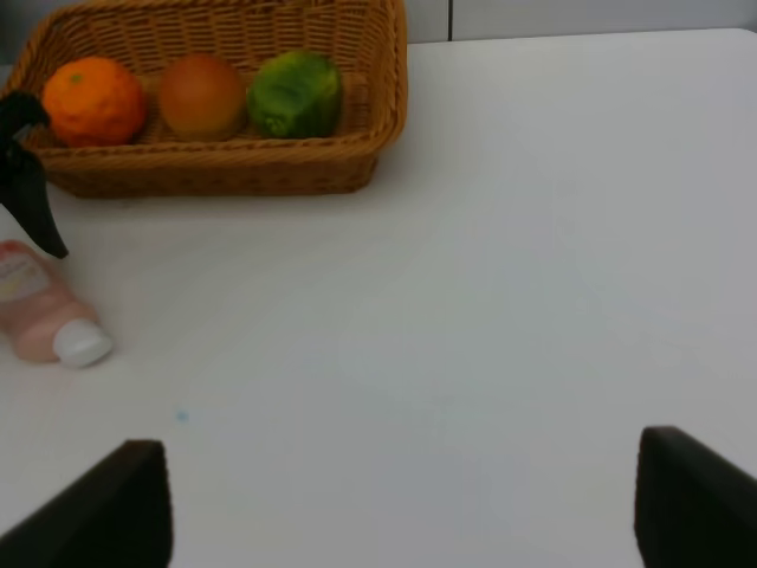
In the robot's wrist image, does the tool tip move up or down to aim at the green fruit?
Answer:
up
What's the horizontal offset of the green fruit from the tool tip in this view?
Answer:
left 59 millimeters
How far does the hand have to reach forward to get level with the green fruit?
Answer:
approximately 406 millimeters
